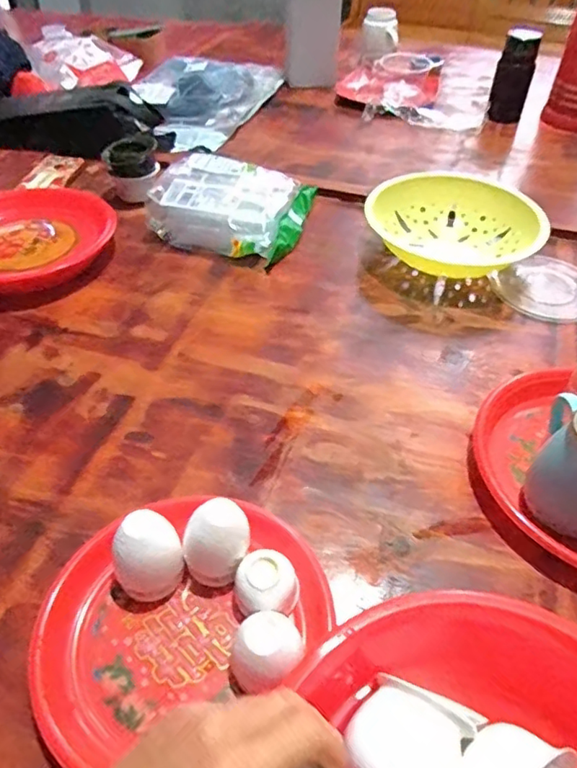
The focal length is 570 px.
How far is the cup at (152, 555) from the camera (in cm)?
46.9
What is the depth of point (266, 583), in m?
0.44
